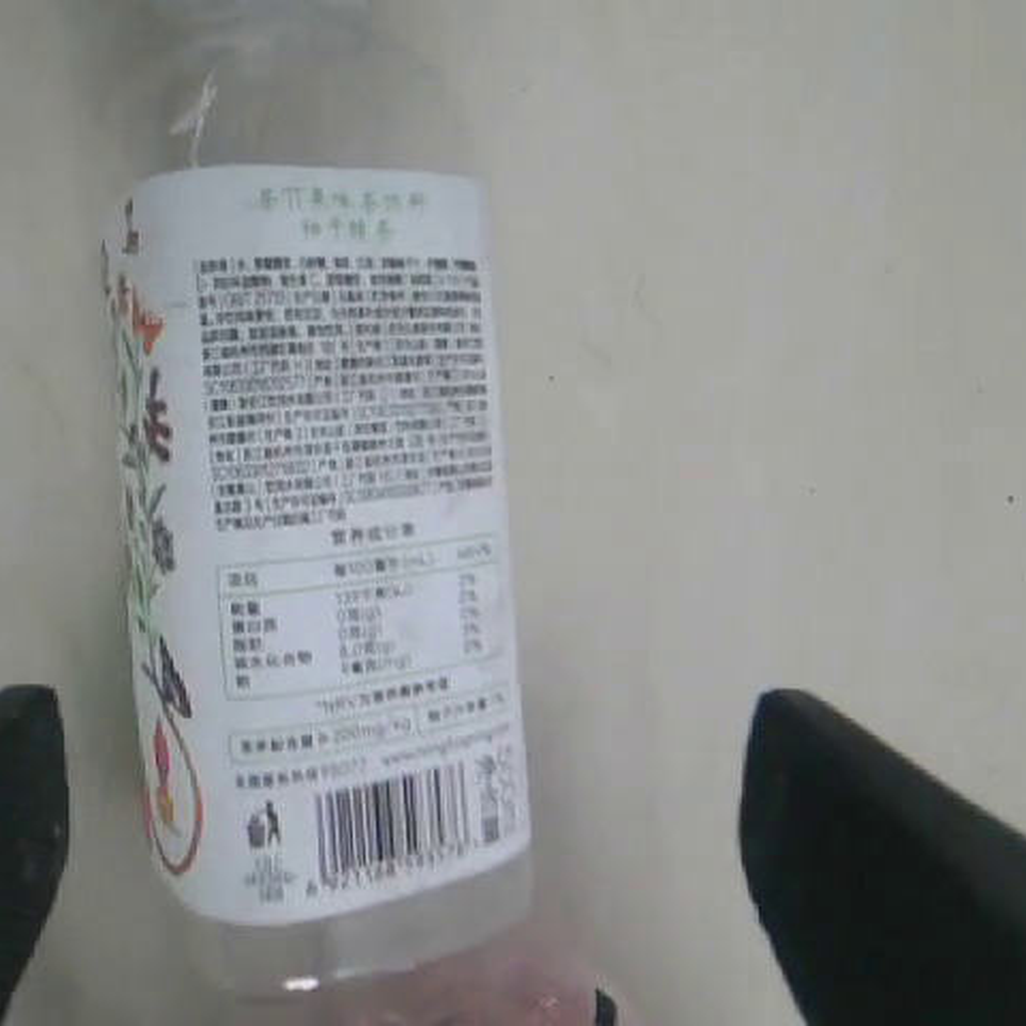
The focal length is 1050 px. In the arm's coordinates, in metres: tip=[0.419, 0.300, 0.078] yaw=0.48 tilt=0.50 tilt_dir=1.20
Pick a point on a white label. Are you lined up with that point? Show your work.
White label: at (332, 558)
Where the gripper would land: (303, 682)
Gap right in the image ~ 0.004 m
Gap up in the image ~ 0.017 m
Image right, in the arm's axes = (cos(yaw), sin(yaw)) = (cos(0.48), sin(0.48)) = (0.887, 0.462)
Image up, in the arm's axes = (-sin(yaw), cos(yaw)) = (-0.462, 0.887)
Move = gap right * image right + gap up * image up = 0.004 * (0.887, 0.462) + 0.017 * (-0.462, 0.887) = (-0.004, 0.017) m
Goal = tip + move = (0.419, 0.300) + (-0.004, 0.017) = (0.415, 0.317) m
Distance to move = sqrt((-0.004)**2 + 0.017**2) = 0.017 m
Lined up (within 0.02 m)? 0.017 < 0.02, so yes
